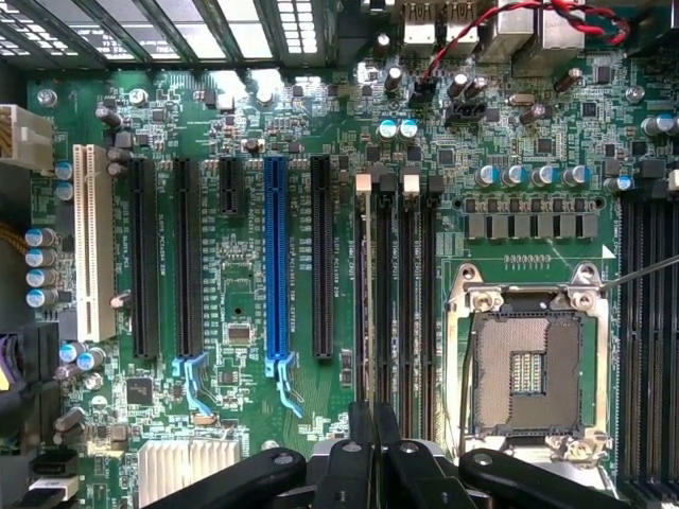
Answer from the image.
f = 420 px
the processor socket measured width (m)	0.05
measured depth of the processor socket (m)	0.19
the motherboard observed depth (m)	0.19
